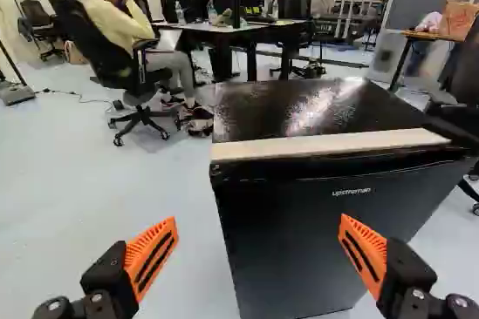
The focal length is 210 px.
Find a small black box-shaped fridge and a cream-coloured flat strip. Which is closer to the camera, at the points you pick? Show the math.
Small black box-shaped fridge: pixel (289, 246), depth ≈ 45.6 cm
Cream-coloured flat strip: pixel (330, 143), depth ≈ 35.9 cm
Compare the depths: 35.9 < 45.6
Closer to the camera: cream-coloured flat strip
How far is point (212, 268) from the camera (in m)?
1.001
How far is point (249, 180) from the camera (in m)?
0.319
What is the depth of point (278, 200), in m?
0.351
